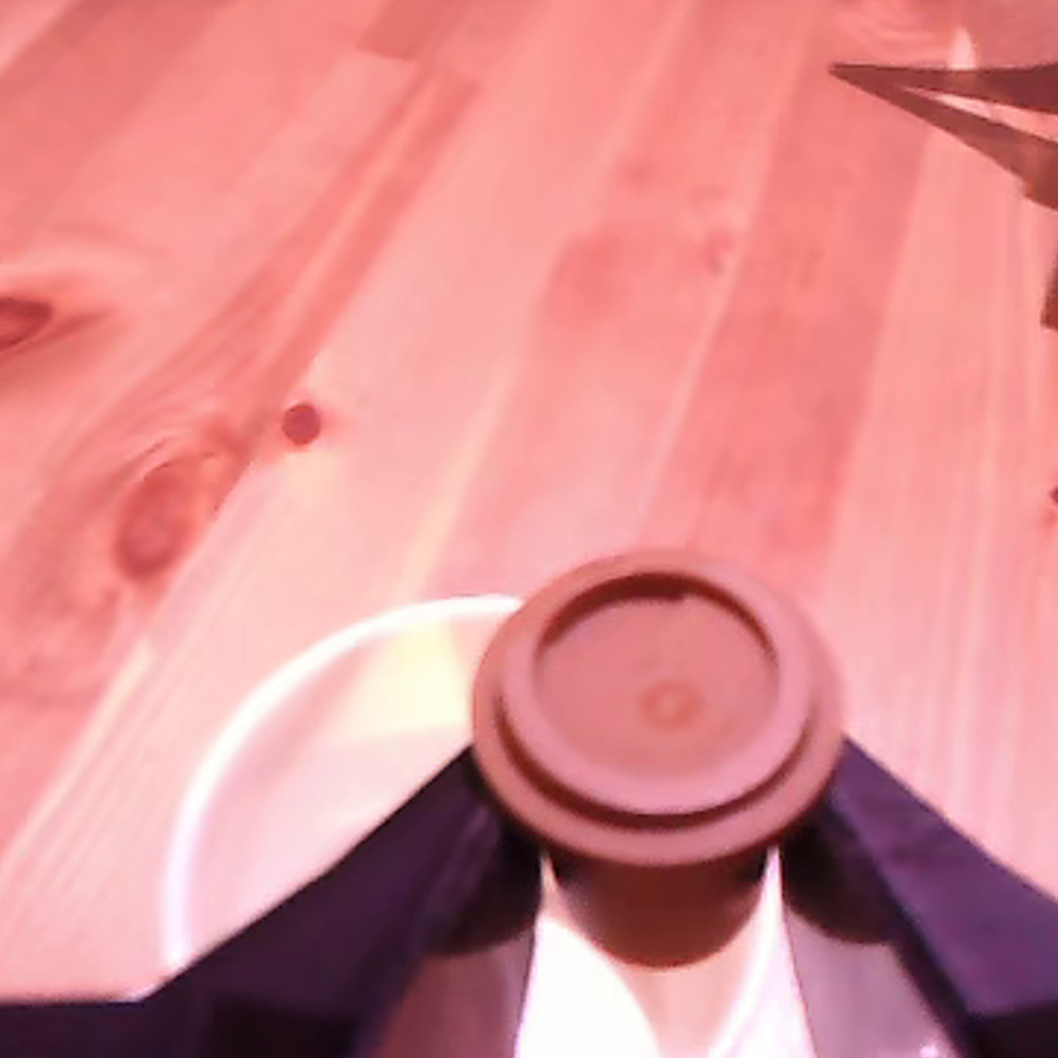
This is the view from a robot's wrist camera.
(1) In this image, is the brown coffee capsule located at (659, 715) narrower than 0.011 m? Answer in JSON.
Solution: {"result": false}
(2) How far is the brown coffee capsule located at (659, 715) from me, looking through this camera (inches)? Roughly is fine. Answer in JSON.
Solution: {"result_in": 4}
